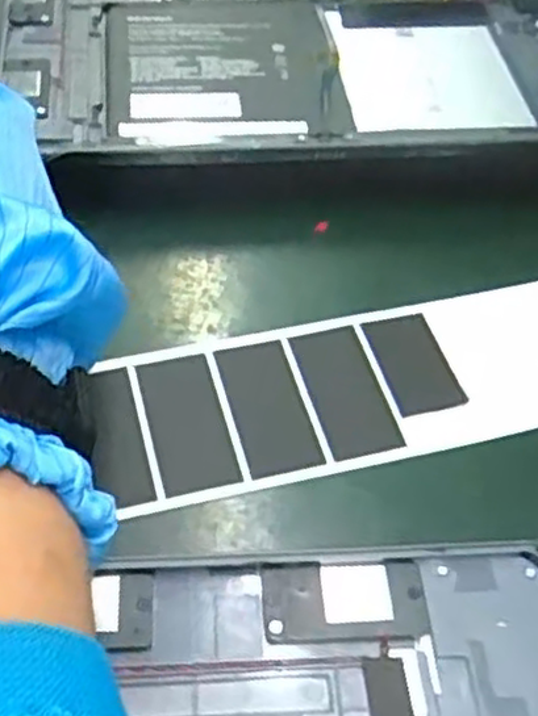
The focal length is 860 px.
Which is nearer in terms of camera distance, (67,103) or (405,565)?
(405,565)

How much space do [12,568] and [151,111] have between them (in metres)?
0.221

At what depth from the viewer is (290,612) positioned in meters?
0.220

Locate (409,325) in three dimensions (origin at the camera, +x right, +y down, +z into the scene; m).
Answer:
(0.050, -0.013, 0.313)

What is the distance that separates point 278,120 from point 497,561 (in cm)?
18.5

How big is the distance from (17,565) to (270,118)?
0.745 ft

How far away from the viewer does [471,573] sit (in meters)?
0.230

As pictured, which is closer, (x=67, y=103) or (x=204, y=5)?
(x=67, y=103)

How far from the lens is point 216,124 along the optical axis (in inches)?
12.90

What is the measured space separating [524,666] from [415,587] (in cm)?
3.0

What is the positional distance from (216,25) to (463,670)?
276 millimetres

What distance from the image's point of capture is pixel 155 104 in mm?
330

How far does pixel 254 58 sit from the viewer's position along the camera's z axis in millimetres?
354

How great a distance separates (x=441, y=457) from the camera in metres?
0.281

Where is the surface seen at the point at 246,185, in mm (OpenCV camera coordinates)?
(-9, -67, 328)

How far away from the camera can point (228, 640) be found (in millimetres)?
218

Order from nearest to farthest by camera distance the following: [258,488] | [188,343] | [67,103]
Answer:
[258,488] < [188,343] < [67,103]

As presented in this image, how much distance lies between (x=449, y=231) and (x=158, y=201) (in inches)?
4.45

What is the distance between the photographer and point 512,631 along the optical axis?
0.729 ft

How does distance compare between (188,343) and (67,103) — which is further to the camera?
(67,103)

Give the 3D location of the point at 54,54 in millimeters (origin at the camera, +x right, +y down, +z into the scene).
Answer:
(-90, -127, 347)

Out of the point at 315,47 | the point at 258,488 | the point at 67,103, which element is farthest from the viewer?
the point at 315,47

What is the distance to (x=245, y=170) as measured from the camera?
12.80 inches
